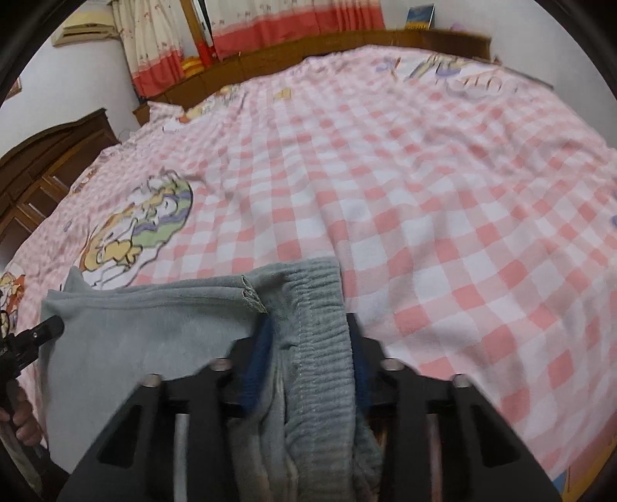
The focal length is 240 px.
Estimate the camera's range to point (152, 149). Give it in cm.
Answer: Somewhere near 46.5 centimeters.
distance camera point (313, 291)
Give it in cm.
Answer: Roughly 10.8 centimeters from the viewpoint.
how far is point (313, 438) from point (186, 173) in real life
Give it in cm.
Answer: Around 33.5 centimeters.
Please tell me the depth of point (313, 438) as seen from the camera. Give it in cm.
Answer: Roughly 7.2 centimeters from the viewpoint.
